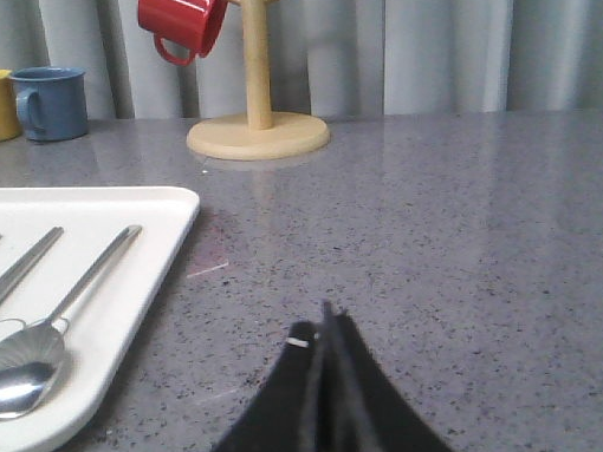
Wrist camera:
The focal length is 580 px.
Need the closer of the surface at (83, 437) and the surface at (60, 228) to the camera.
the surface at (83, 437)
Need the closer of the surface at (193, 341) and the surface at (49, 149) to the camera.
the surface at (193, 341)
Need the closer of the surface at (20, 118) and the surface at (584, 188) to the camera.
the surface at (584, 188)
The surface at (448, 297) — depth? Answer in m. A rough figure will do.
0.32 meters
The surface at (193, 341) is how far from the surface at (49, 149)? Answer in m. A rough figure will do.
0.40 meters
